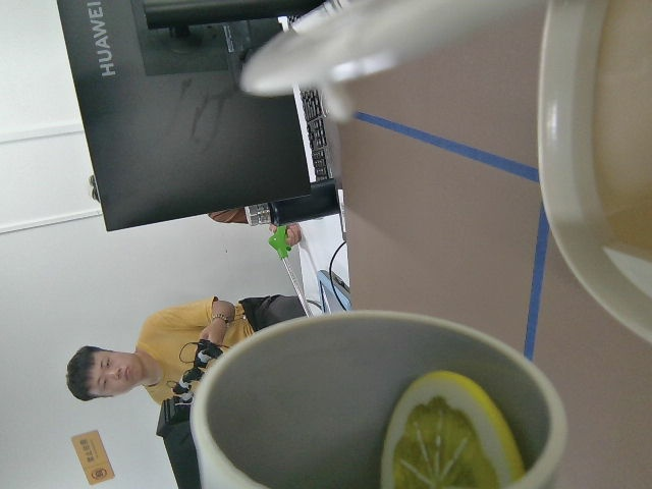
Q1. Does the lemon lie beyond 30 centimetres of the camera? Answer yes or no. Not visible? Then just say "None".
A1. No.

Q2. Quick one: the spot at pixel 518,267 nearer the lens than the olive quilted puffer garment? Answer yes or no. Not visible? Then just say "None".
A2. None

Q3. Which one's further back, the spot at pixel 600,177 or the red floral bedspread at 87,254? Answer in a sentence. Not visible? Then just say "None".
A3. None

Q4. Find a monitor and give the pixel. Not visible? Then just say "None".
A4. 183,101

